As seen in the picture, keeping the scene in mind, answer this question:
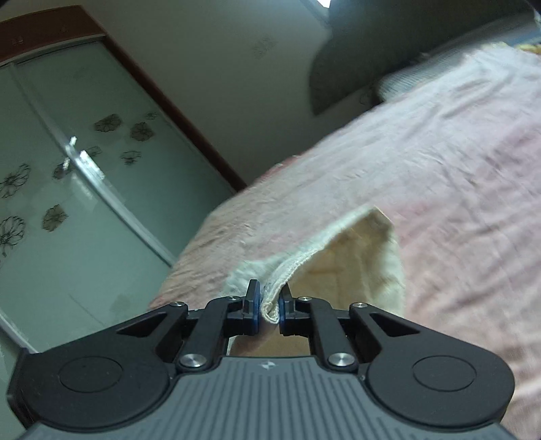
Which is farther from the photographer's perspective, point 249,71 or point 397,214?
point 249,71

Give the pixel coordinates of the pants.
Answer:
(355, 257)

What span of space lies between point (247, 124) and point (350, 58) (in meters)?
0.832

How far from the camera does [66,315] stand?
76.9 centimetres

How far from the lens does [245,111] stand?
1544mm

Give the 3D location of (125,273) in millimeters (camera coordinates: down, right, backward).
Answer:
(220, -752, -1115)

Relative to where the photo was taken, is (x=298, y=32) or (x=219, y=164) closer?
(x=298, y=32)

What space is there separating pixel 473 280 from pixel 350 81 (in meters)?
1.362

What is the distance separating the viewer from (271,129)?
1.568 metres

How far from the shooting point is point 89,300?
90.4 centimetres

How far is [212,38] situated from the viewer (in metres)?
1.263

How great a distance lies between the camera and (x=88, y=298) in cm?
90.4

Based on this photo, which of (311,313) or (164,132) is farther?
(164,132)

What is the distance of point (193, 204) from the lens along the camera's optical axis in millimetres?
1677

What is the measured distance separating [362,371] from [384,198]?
0.293 meters

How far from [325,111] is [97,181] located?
1.428m

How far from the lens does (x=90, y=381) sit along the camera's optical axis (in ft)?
0.132

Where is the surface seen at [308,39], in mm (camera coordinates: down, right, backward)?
(-1105, 220, -1102)
